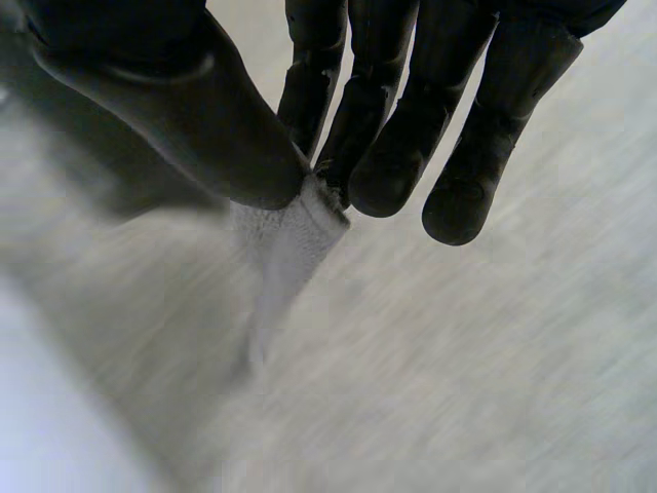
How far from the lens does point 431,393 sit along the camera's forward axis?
1.742ft

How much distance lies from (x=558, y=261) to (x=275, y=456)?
465 mm

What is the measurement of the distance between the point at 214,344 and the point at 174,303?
0.095 metres

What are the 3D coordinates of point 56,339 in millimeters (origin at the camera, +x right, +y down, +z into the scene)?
(-443, 159, 663)

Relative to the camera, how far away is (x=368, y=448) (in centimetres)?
53.3

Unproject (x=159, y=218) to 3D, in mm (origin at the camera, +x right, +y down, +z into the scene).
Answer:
(-274, -41, 670)

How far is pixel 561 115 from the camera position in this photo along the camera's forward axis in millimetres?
567

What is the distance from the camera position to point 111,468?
544 millimetres

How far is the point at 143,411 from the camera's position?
608mm

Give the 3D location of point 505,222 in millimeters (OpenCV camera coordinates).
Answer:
(248, -29, 555)

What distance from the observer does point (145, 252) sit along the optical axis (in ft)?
2.175

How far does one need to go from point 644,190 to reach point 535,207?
0.445 ft

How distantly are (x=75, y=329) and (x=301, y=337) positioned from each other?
38.5 cm

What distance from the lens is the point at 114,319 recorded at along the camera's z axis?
2.130 ft

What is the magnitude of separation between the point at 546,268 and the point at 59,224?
2.584 feet

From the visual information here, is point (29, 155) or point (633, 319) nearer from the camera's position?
point (633, 319)

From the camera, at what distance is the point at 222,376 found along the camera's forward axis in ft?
1.948

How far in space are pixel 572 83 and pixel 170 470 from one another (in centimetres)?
80.2

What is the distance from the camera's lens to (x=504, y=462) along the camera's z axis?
19.60 inches

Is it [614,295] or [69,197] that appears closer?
[614,295]

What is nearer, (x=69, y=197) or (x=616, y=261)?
(x=616, y=261)
